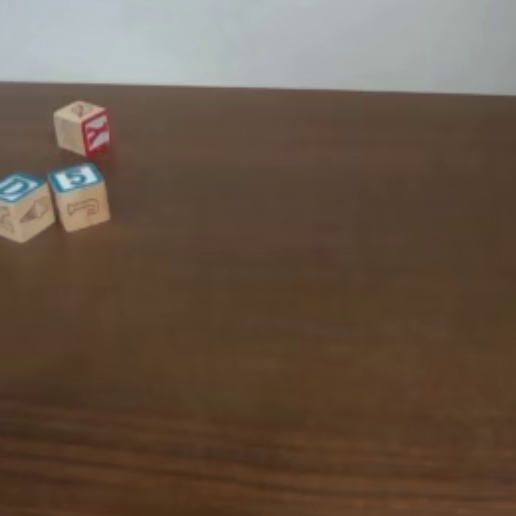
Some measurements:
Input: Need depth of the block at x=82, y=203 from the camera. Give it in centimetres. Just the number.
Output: 41.9
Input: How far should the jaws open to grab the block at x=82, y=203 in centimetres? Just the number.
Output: 3.1
